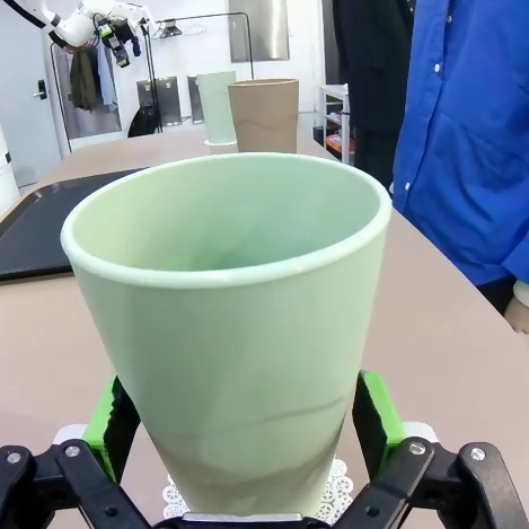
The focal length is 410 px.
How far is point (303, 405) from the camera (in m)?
0.09
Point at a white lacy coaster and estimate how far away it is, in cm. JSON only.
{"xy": [337, 500], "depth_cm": 18.3}
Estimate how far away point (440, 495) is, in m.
0.08
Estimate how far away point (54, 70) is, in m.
3.51
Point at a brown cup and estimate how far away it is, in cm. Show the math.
Position in the image: (264, 105)
Opposite edges: (232, 116), (297, 116)
Size in the image = 297 - 232 = 65 px
Physical size ≈ 7.6 cm
Distance = focal length * physical size / size in the image = 410 * 7.6 / 65 = 47.9 cm
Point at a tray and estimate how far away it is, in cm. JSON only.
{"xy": [21, 247], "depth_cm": 47.9}
